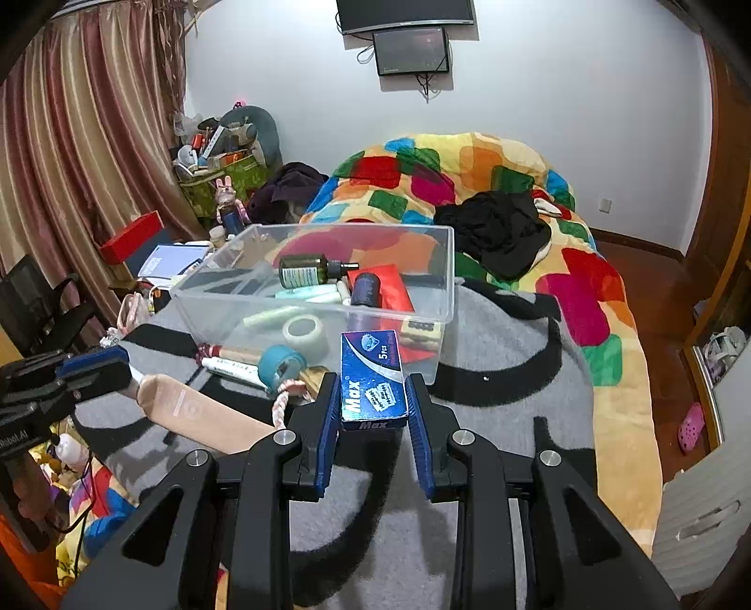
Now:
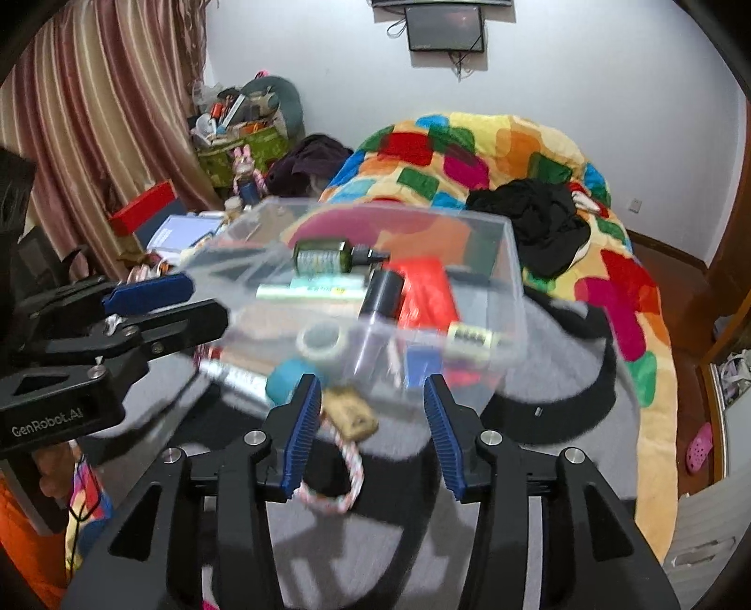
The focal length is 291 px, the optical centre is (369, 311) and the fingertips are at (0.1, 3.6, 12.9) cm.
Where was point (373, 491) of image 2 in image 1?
[346, 445]
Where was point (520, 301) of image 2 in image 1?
[452, 285]
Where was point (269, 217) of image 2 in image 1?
[252, 243]
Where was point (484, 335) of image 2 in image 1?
[434, 322]
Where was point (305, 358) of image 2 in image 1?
[289, 344]
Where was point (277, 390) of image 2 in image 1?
[265, 372]
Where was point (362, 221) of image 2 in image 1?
[336, 241]
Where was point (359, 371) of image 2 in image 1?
[332, 353]
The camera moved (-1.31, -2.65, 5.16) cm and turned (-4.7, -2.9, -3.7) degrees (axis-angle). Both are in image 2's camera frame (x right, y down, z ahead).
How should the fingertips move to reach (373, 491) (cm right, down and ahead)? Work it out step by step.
In image 1: (346, 445)
Lens distortion: too large to triangulate
Depth by eye ≈ 14.3 cm
Right of the camera ≈ 0.2 cm
Down from the camera ≈ 10.2 cm
From the fingertips = (right, down, depth) - fingertips = (0.2, 10.2, 14.3) - (0.1, 3.6, 12.9) = (0.1, 6.6, 1.4) cm
Between the fingers? no
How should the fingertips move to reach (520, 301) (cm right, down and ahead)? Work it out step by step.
In image 1: (452, 285)
Lens distortion: too large to triangulate
Depth by eye ≈ 15.0 cm
Right of the camera ≈ 8.7 cm
Down from the camera ≈ -0.6 cm
From the fingertips = (right, down, depth) - fingertips = (8.7, -0.6, 15.0) - (0.1, 3.6, 12.9) = (8.6, -4.2, 2.1) cm
Between the fingers? no
